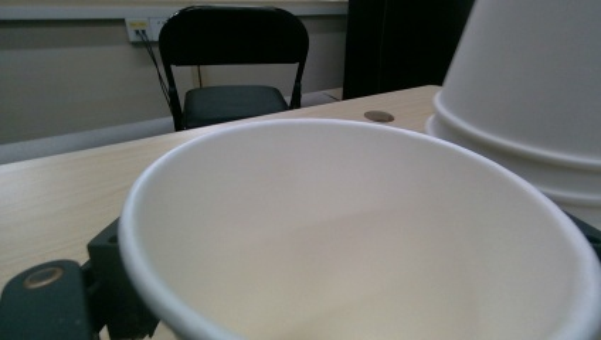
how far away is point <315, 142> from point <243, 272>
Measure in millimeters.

Around 46 mm

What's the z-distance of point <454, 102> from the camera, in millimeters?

Around 127 mm

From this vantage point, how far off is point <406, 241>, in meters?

Around 0.097 m

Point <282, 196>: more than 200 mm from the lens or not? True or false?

False

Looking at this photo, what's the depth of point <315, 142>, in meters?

Around 0.098 m

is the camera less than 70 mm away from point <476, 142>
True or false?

False

